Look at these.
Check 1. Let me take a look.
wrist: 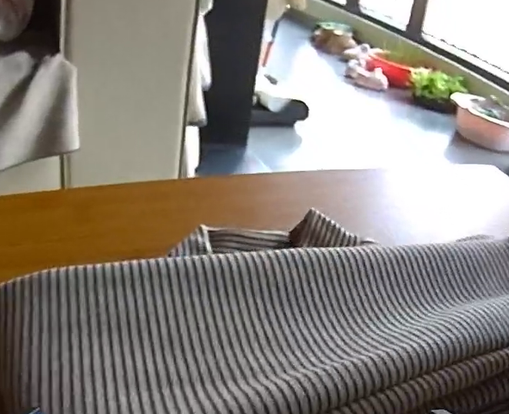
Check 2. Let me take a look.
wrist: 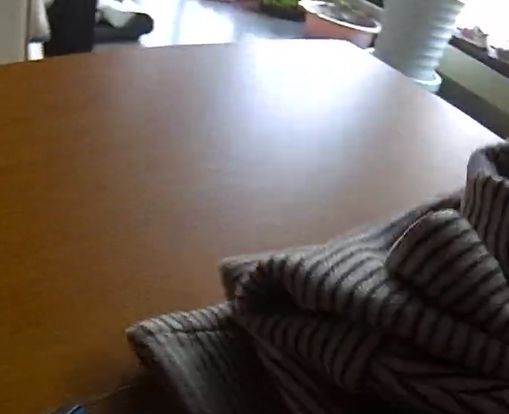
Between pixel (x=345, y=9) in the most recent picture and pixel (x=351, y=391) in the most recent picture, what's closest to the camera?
pixel (x=351, y=391) in the most recent picture
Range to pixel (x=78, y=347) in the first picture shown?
about 19.3 centimeters
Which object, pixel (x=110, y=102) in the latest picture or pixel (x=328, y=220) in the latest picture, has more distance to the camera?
pixel (x=110, y=102) in the latest picture
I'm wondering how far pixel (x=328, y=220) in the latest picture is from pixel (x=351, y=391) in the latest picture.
about 21.0 centimeters
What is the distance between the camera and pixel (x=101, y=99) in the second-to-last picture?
about 97.2 centimeters
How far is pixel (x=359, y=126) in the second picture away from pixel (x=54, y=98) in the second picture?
about 25.1 centimeters
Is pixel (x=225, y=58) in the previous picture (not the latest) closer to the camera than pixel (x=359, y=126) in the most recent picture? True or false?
false
